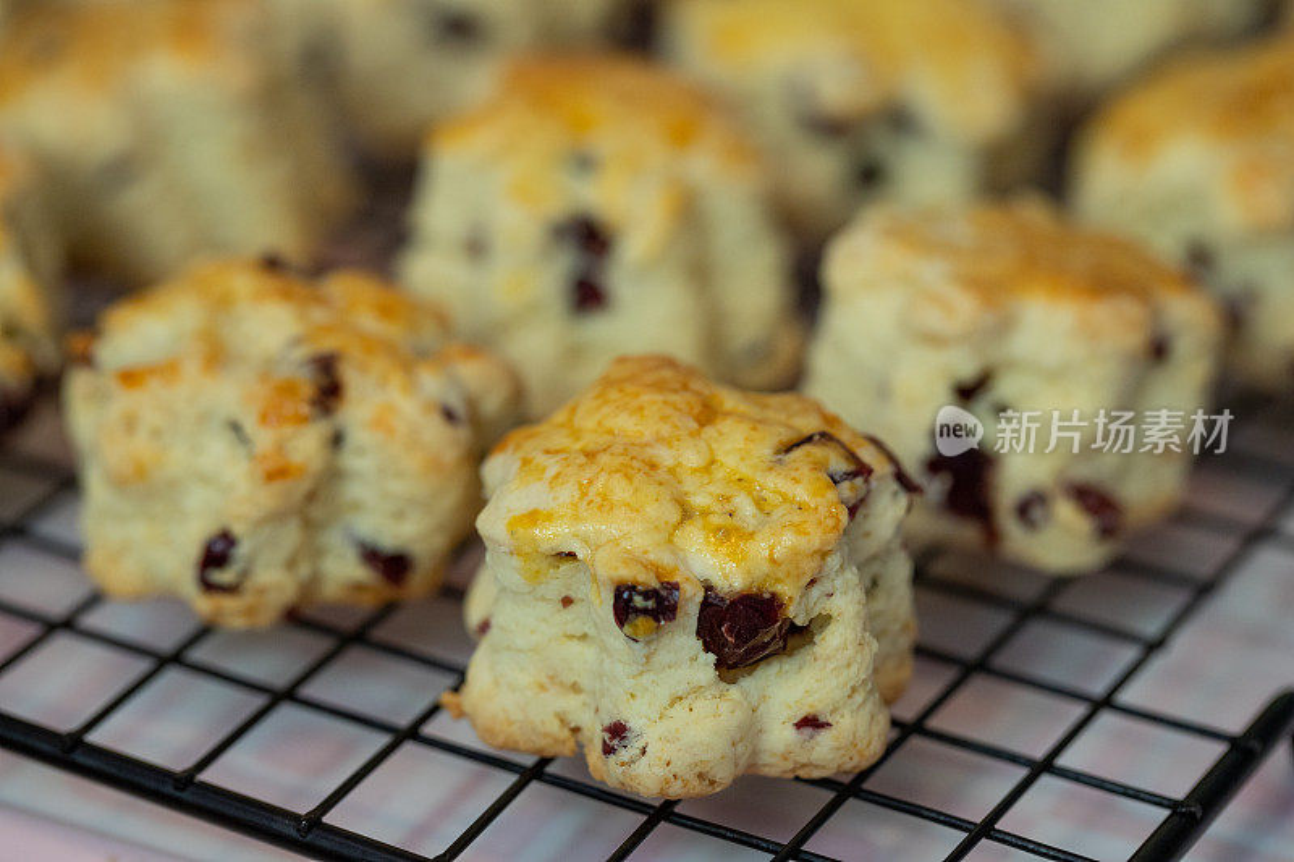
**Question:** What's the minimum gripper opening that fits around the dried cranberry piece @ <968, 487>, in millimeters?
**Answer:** 8 mm.

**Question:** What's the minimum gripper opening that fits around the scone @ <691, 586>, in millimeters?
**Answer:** 51 mm.

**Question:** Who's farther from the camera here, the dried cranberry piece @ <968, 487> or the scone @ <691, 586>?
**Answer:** The dried cranberry piece.

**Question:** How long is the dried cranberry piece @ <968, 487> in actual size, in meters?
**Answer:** 0.013 m.

